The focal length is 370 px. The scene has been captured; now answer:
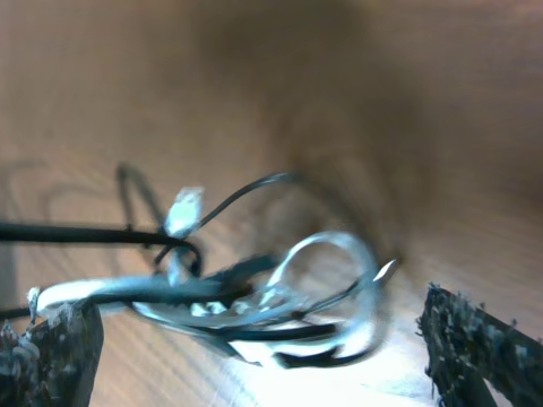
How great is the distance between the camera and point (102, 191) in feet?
1.040

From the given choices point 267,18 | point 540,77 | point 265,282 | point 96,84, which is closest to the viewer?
point 540,77

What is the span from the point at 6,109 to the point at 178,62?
10.63 inches

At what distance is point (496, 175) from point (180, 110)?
217 mm

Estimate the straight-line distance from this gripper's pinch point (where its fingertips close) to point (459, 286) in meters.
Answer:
0.134

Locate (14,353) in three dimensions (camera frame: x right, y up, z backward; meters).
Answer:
(-0.047, -0.027, -0.064)

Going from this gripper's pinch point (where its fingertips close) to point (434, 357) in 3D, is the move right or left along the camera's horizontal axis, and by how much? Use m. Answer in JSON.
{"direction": "right", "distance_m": 0.045}

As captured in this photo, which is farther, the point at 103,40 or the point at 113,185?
the point at 103,40

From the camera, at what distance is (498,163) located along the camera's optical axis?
0.609 feet

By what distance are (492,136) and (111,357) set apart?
30.2 cm

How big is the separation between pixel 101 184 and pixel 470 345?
313 millimetres

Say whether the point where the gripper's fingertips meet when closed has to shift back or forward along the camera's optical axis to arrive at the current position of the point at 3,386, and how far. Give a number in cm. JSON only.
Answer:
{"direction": "back", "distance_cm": 3.7}

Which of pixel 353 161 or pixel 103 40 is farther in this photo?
pixel 103 40

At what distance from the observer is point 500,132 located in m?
0.187

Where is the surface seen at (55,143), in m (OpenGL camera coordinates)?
(-0.219, 0.062, -0.360)

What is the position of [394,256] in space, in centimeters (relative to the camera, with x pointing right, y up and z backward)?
(6.6, -2.8, -20.1)

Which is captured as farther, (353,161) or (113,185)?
(113,185)

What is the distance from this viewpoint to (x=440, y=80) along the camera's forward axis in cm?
20.3

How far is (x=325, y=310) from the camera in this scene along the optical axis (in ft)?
0.704

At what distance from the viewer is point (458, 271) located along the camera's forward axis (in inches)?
7.36

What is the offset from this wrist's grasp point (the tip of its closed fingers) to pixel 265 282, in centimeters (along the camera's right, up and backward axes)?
(0.1, -1.5, -13.9)

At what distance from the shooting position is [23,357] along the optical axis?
0.063 meters

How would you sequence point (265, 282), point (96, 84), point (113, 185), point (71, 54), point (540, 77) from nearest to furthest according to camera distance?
point (540, 77) < point (265, 282) < point (113, 185) < point (96, 84) < point (71, 54)

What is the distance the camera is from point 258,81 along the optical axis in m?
0.257

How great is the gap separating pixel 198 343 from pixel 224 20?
239 mm

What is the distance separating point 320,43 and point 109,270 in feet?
0.788

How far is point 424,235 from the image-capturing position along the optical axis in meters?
0.196
